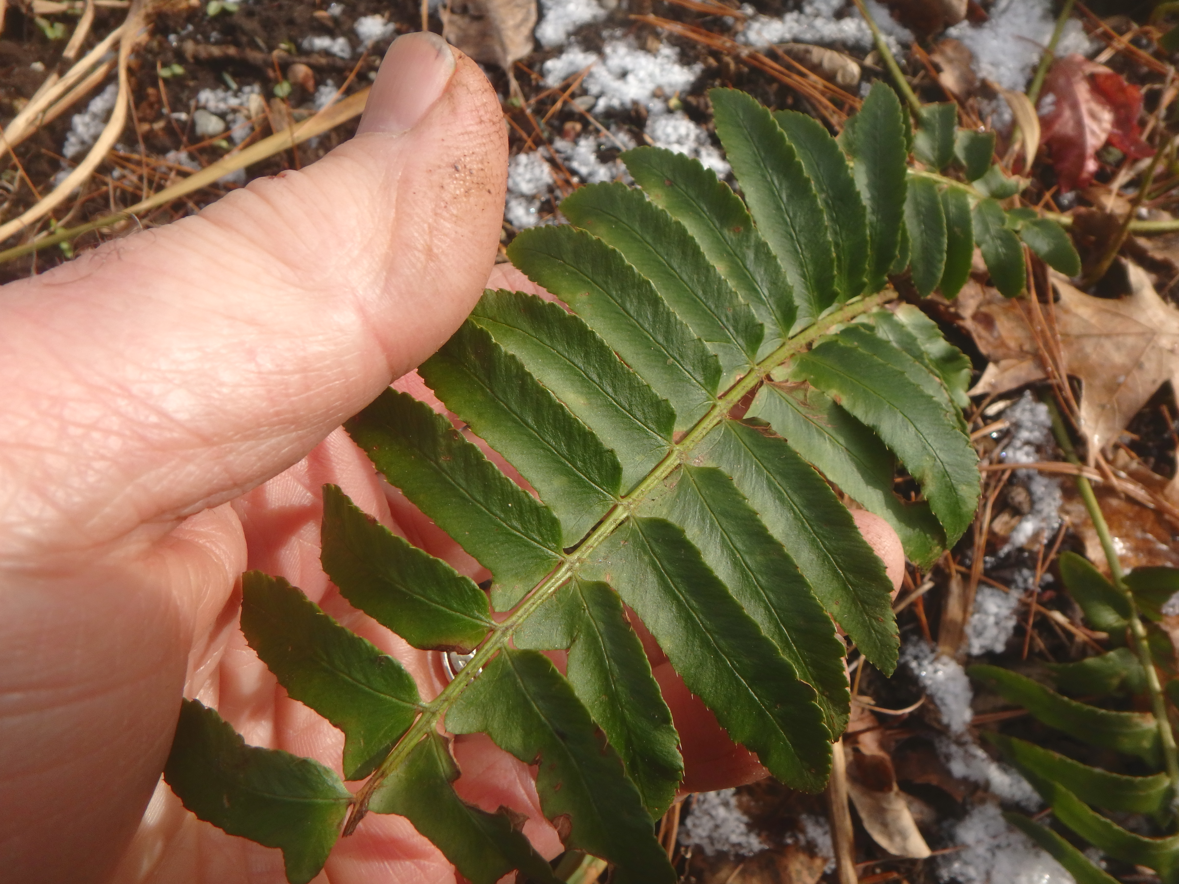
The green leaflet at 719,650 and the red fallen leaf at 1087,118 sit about 16.7 cm from each other.
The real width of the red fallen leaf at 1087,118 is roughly 2.9 cm.
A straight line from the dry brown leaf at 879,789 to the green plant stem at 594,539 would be 10.1 cm long.
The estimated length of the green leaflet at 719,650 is 4.6 cm.
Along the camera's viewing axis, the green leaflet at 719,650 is 13.3 cm out.
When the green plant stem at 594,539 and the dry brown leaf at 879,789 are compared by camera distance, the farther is the dry brown leaf.
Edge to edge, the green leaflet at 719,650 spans 1.3 cm.
